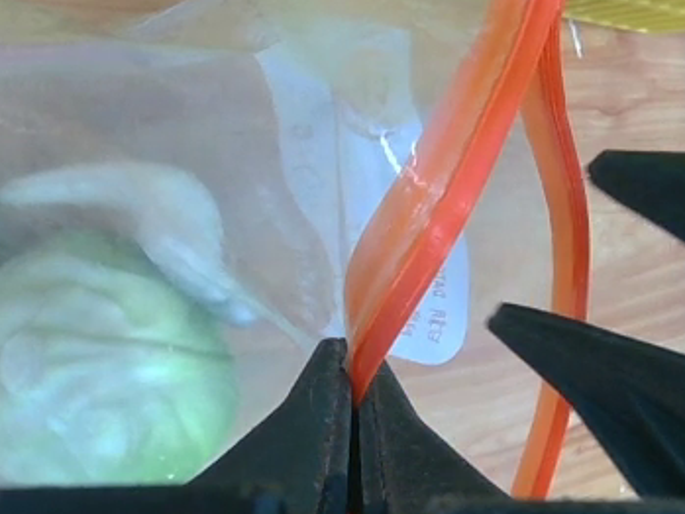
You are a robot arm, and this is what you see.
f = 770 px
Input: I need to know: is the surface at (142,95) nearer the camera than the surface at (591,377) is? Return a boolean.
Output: False
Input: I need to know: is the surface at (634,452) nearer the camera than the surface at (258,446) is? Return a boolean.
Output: False
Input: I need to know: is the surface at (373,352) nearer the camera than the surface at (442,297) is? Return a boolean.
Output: True
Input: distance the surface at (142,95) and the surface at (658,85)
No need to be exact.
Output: 32 cm.
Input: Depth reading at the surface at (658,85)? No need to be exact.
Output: 47 cm.
